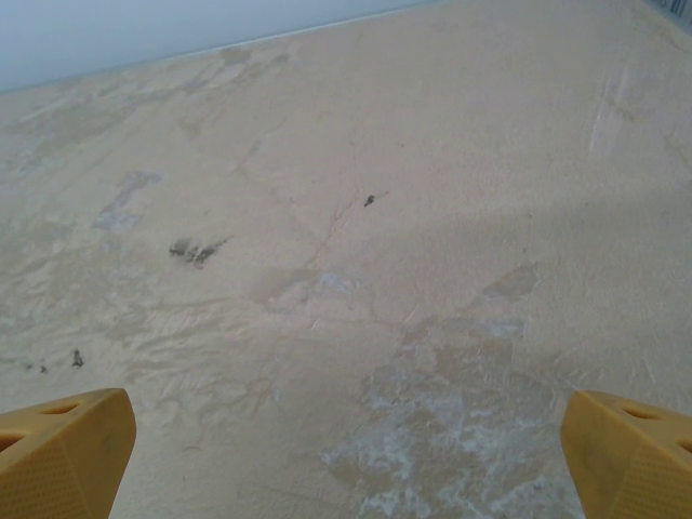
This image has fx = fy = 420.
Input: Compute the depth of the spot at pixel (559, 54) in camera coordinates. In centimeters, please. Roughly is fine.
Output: The depth is 30 cm.
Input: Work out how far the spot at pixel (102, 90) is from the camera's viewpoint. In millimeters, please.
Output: The camera is 396 mm from the spot at pixel (102, 90).
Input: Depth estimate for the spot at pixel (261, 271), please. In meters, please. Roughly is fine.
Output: About 0.21 m from the camera.
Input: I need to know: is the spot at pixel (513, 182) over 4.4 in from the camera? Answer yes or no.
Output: yes
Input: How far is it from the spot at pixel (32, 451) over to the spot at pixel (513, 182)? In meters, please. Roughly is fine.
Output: Around 0.22 m, point to point.
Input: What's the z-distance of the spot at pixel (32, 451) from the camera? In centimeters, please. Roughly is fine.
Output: I'd say 7 cm.
